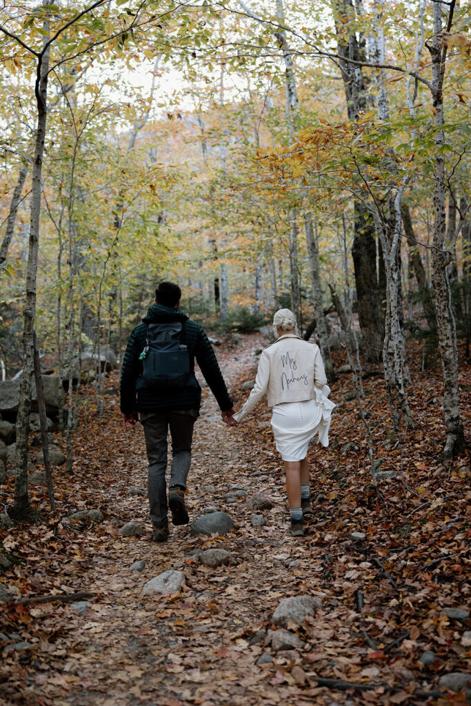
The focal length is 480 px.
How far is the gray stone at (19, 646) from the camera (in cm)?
270.5
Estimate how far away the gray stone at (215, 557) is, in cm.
416.4
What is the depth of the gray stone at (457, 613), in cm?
273.2
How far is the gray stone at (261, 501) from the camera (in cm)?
562.9
